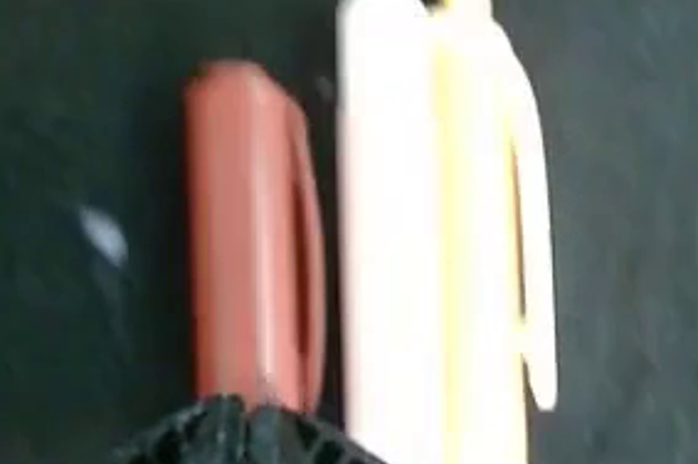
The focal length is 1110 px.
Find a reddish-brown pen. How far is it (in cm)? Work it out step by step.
Pixel: (252, 238)
Edges: (187, 239), (323, 235)
Size in the image = √((323 − 187)² + (239 − 235)²) = 136 px
True size ≈ 1.7 cm
Depth = focal length × true size / size in the image = 1110 × 1.7 / 136 = 13.9 cm
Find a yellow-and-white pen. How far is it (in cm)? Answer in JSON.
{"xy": [477, 302], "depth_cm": 14.9}
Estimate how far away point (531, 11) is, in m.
0.162
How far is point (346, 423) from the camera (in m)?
0.149
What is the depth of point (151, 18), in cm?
14.3
